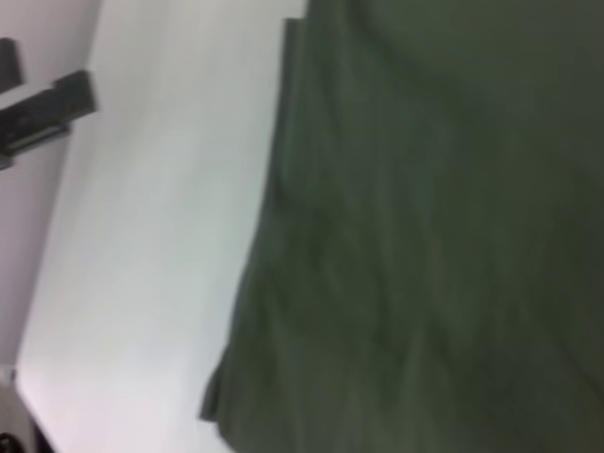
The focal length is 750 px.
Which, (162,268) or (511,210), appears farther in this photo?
(162,268)

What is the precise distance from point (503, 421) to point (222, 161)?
0.864 ft

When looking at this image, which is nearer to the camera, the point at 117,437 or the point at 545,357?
the point at 545,357

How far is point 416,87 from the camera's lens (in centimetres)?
31.3

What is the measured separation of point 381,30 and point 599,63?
11.4 centimetres

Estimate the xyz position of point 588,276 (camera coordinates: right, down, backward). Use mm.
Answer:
(89, 15, -232)

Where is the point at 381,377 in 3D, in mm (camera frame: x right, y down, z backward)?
(32, 60, -300)

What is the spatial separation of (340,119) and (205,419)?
0.591 ft

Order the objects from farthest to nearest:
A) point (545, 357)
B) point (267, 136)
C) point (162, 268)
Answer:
point (162, 268), point (267, 136), point (545, 357)

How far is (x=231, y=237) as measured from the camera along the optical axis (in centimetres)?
43.4

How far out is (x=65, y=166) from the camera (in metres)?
0.703

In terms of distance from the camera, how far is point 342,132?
342 mm

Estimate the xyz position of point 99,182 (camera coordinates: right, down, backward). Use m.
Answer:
(-0.165, -0.036, -0.626)

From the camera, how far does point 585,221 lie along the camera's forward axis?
9.31 inches

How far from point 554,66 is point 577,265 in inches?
2.77

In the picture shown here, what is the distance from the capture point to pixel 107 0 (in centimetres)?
69.0

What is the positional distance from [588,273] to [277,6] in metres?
0.272

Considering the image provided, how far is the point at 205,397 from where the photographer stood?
411 mm

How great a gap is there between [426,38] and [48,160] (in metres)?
0.520

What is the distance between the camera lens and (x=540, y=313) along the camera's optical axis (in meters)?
0.243

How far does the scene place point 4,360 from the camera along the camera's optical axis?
0.765 meters

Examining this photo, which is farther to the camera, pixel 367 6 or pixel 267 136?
pixel 267 136

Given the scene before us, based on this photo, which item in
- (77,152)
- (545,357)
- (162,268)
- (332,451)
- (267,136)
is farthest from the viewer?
(77,152)
